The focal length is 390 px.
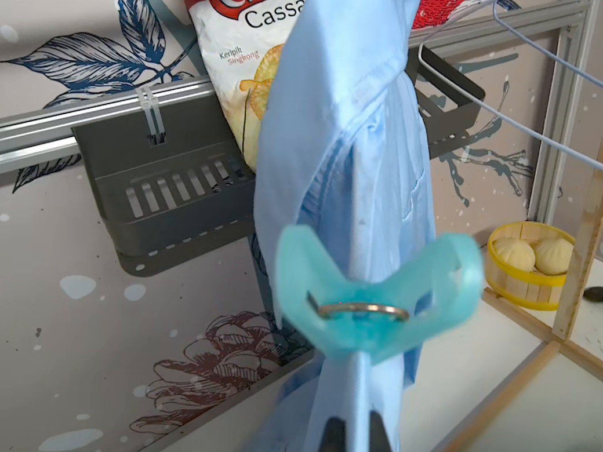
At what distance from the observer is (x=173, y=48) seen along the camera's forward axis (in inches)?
16.70

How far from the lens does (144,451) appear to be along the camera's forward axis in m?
0.587

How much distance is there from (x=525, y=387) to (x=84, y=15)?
67.1cm

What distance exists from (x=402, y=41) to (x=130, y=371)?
550 mm

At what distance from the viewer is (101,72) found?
0.405 meters

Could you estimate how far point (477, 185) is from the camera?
777 millimetres

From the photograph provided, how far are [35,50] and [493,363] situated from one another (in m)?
0.663

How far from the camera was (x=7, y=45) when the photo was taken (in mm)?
364

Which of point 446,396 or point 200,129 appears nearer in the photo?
point 200,129

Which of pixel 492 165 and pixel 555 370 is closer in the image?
pixel 555 370

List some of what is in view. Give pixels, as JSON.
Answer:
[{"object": "light blue shirt", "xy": [349, 112]}, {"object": "teal clothespin", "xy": [375, 305]}]

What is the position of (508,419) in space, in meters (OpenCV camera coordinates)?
(0.279, 0.243, 0.503)

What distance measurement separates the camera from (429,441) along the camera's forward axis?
1.648 ft

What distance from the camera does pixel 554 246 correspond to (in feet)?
2.149

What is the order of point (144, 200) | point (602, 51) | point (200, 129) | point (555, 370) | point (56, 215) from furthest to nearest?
point (602, 51) → point (555, 370) → point (56, 215) → point (200, 129) → point (144, 200)

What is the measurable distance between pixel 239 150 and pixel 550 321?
567 mm

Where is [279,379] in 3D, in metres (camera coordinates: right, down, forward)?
(-0.030, 0.224, 0.626)

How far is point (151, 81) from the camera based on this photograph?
1.407ft
